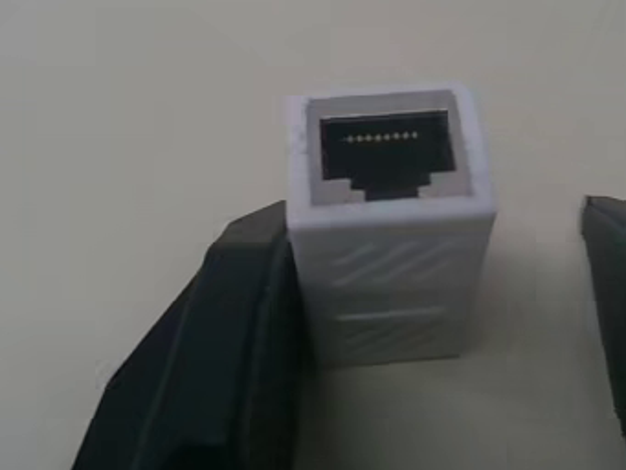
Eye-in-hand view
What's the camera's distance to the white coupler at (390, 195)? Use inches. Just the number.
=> 3.1
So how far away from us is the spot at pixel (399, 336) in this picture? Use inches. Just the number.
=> 3.5
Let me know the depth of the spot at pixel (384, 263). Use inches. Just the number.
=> 3.1
